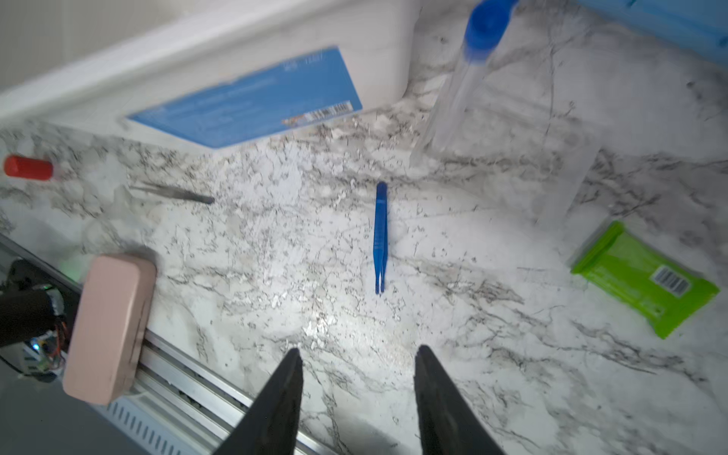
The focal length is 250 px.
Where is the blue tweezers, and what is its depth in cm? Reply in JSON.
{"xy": [380, 212], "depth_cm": 26.4}
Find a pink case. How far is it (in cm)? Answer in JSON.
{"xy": [112, 316], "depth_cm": 30.6}
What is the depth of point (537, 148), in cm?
24.1
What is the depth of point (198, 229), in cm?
32.3
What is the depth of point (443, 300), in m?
0.254
